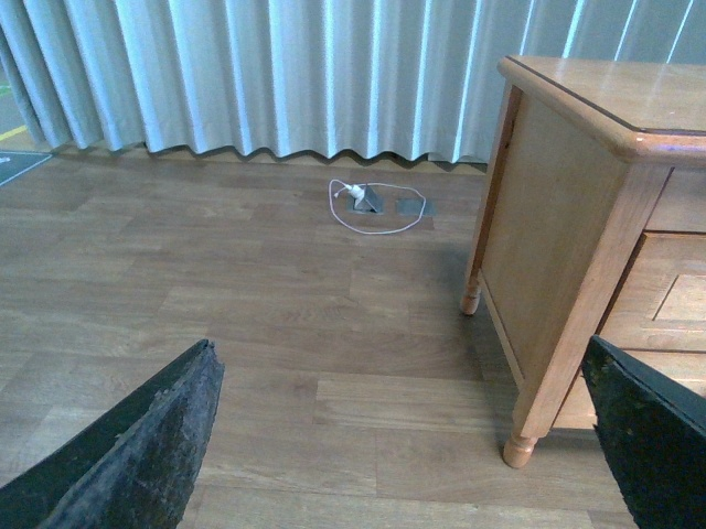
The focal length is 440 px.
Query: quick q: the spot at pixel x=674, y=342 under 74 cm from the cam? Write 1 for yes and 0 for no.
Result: 1
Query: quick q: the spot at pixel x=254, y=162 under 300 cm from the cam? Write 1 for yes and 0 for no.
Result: 1
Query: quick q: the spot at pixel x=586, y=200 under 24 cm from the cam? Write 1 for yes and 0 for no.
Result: 0
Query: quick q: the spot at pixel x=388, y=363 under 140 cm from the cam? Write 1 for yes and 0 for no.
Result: 1
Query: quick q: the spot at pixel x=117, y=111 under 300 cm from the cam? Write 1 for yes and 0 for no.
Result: 1
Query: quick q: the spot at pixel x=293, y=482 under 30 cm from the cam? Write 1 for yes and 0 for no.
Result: 0
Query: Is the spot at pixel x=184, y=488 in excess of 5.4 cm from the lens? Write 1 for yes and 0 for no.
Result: 1
